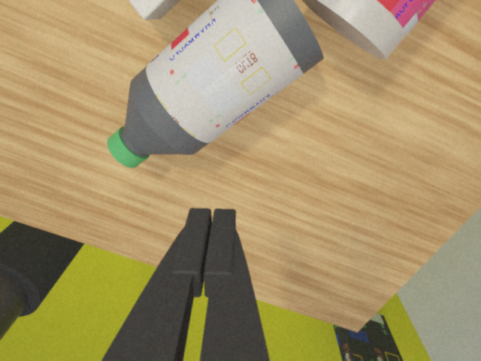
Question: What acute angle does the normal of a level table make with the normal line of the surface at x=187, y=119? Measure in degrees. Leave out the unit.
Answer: 12

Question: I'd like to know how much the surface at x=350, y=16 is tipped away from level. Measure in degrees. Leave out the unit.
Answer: 11

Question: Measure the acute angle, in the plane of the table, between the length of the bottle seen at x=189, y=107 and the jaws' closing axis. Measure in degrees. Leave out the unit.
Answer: 39

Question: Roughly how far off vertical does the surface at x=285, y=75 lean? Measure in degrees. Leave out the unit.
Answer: 45

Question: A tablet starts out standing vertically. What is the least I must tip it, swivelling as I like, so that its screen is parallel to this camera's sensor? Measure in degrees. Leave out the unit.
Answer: 61

